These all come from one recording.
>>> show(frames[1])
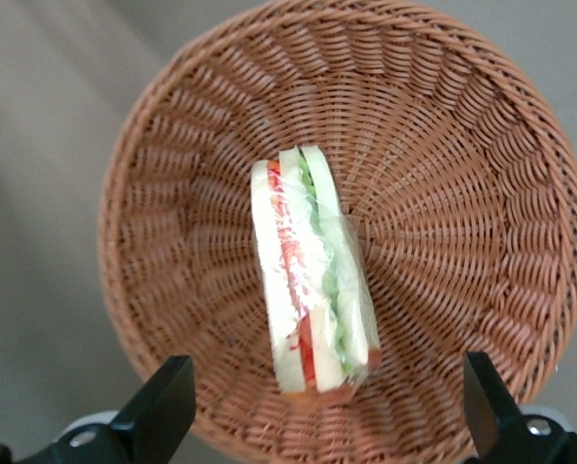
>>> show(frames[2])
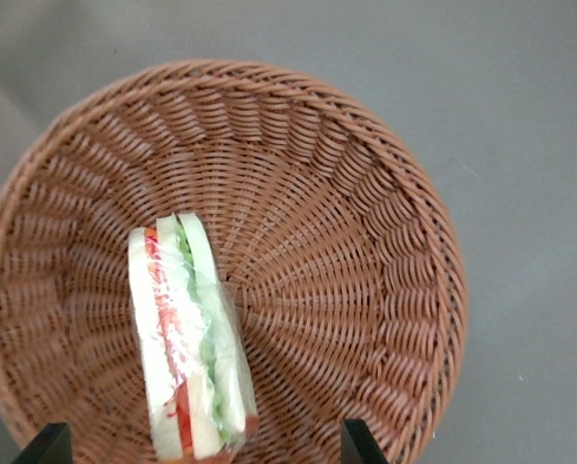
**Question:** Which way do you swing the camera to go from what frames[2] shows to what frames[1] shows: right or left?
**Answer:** left

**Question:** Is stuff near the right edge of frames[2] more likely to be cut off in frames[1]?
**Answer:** yes

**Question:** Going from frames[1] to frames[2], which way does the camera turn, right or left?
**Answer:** right

